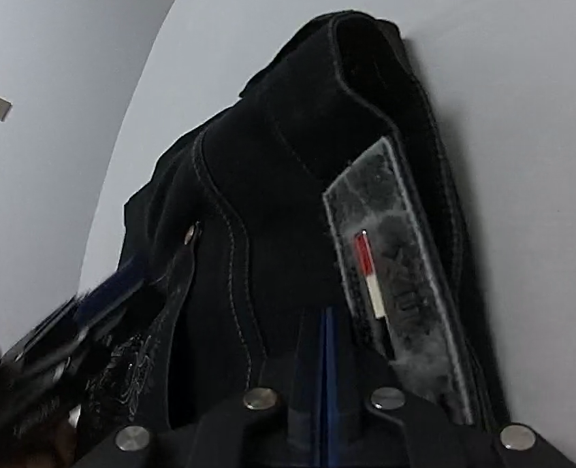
[INFO] range to the spot at pixel (92, 198): 1.52 m
[INFO] the spot at pixel (499, 166) distance to camera: 0.12 m
[INFO] the spot at pixel (544, 220) or the spot at pixel (33, 318) farther away: The spot at pixel (33, 318)
[INFO] sensor-to-spot at pixel (90, 32) distance: 1.82 m
[INFO] the spot at pixel (333, 465) depth from viewpoint: 0.07 m
